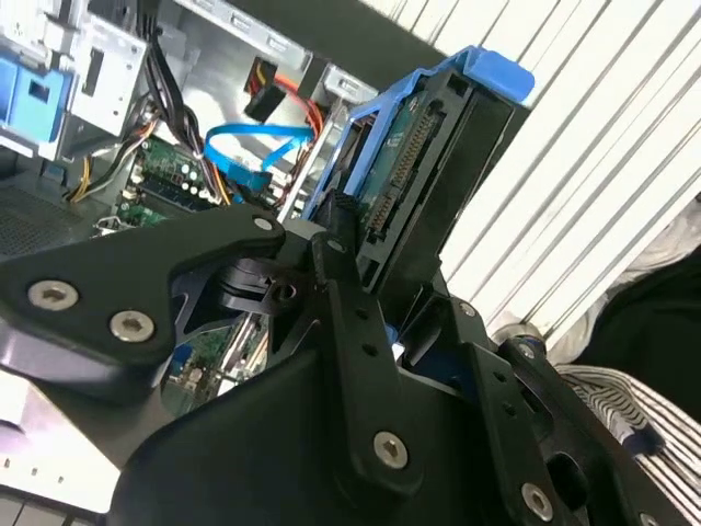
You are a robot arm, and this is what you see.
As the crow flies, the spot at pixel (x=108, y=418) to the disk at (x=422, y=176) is 4 inches.
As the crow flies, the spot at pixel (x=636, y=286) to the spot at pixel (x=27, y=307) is 34 inches.
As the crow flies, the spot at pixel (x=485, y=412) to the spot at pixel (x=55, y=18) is 12 inches.
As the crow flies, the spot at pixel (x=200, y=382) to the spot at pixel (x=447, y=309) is 18 inches.
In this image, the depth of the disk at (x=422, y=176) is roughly 5 inches.
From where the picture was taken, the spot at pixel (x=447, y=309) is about 5 inches away.
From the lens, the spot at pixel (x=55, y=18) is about 10 inches away.
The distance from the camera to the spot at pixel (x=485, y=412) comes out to 3 inches.
